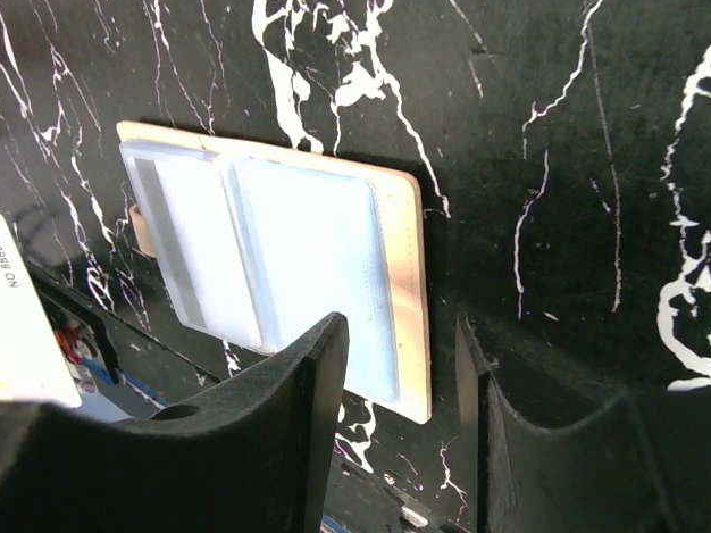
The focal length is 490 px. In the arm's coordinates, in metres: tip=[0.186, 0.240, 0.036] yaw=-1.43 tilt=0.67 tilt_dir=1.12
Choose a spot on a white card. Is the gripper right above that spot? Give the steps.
White card: at (3, 363)
Where the gripper would land: (439, 288)
Gap right in the picture ≈ -0.125 m
Gap up in the picture ≈ -0.026 m
Picture right, in the arm's axes = (cos(yaw), sin(yaw)) = (cos(-1.43), sin(-1.43)) = (0.140, -0.990)
Picture up, in the arm's axes = (-sin(yaw), cos(yaw)) = (0.990, 0.140)
Move = gap right * picture right + gap up * picture up = -0.125 * (0.140, -0.990) + (-0.026) * (0.990, 0.140) = (-0.043, 0.120) m
Goal = tip + move = (0.186, 0.240) + (-0.043, 0.120) = (0.143, 0.360) m
Length of the move = sqrt((-0.043)^2 + 0.120^2) = 0.127 m
Lined up (within 0.02 m)? 0.127 >= 0.02, so no
